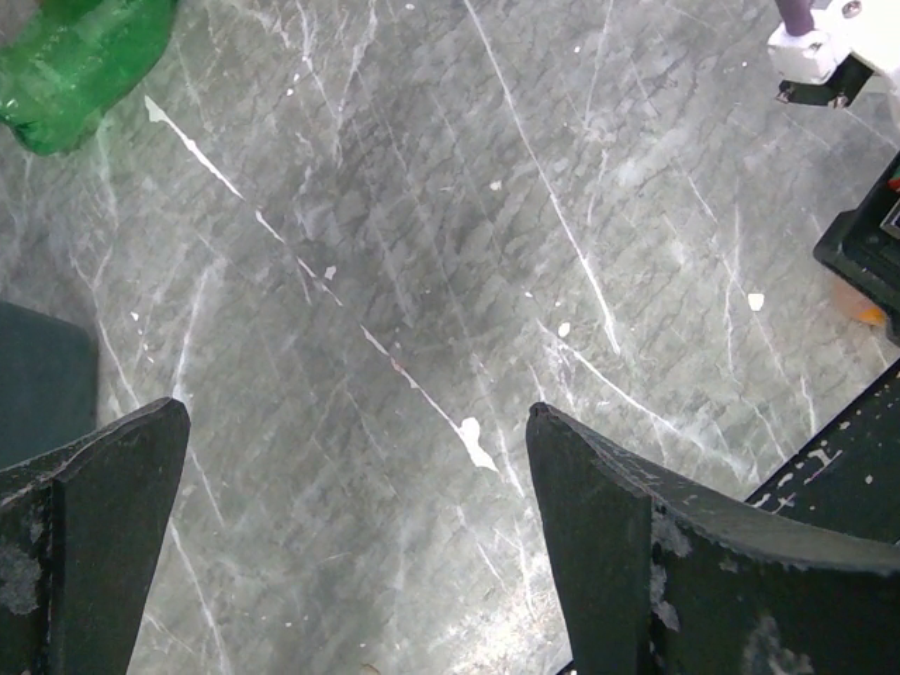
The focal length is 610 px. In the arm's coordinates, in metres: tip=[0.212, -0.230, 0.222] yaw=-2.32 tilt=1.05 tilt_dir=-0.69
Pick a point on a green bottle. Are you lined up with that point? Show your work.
Green bottle: pixel (47, 83)
Where the gripper would land if lowered vertically: (406, 427)
Gap right in the picture ≈ -0.208 m
Gap up in the picture ≈ 0.196 m
Picture right, in the arm's axes = (cos(yaw), sin(yaw)) = (cos(-2.32), sin(-2.32)) = (-0.681, -0.732)
Picture up, in the arm's axes = (-sin(yaw), cos(yaw)) = (0.732, -0.681)
Move = gap right · picture right + gap up · picture up = -0.208 · (-0.681, -0.732) + 0.196 · (0.732, -0.681) = (0.285, 0.019) m
Target = tip + move = (0.212, -0.230) + (0.285, 0.019) = (0.497, -0.211) m
Length of the move = √(0.285² + 0.019²) = 0.286 m
Lined up (within 0.02 m)? 0.286 ≥ 0.02, so no
